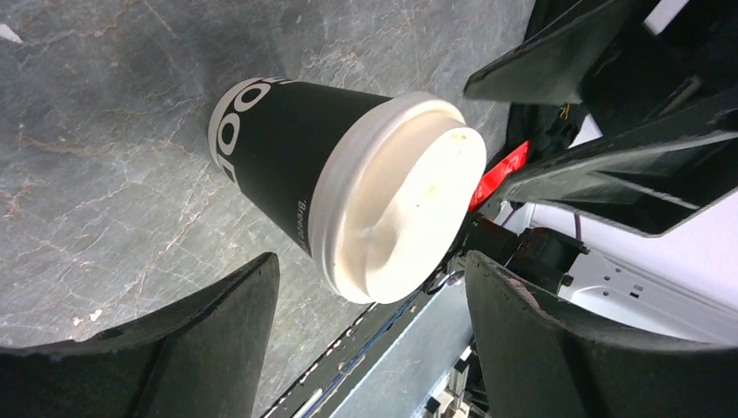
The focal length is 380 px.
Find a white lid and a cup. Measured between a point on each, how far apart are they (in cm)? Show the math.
White lid: at (403, 170), depth: about 12.1 cm
Cup: at (354, 165), depth: about 12.0 cm
Offset across the image: about 1.6 cm
Depth offset = 12.1 - 12.0 = 0.1 cm
Straight-line distance = sqrt(offset across the image^2 + depth offset^2) = sqrt(1.6^2 + 0.1^2) = 1.6 cm
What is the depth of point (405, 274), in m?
0.16
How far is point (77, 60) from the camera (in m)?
0.14
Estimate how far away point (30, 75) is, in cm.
13.3
